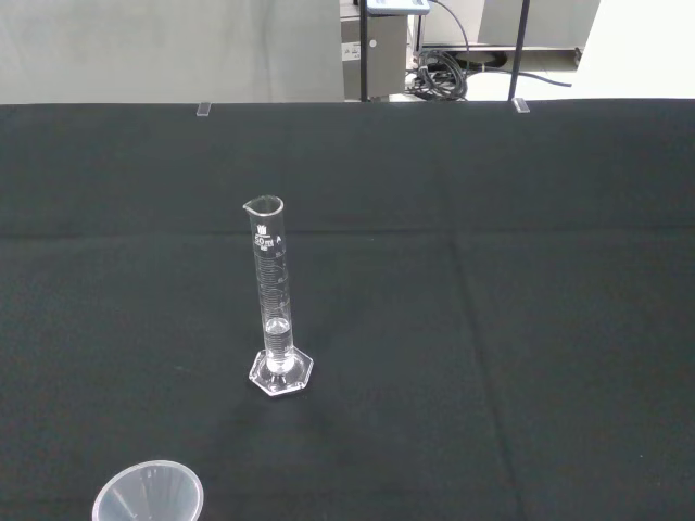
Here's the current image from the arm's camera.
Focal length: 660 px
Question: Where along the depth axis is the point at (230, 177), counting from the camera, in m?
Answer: 0.892 metres

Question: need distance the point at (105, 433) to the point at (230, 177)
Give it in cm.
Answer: 41.0 centimetres

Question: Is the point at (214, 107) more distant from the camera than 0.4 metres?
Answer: Yep

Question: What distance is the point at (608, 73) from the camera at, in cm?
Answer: 172.6 centimetres

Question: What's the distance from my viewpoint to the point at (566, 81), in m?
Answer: 2.699 metres

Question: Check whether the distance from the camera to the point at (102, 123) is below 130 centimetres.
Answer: Yep

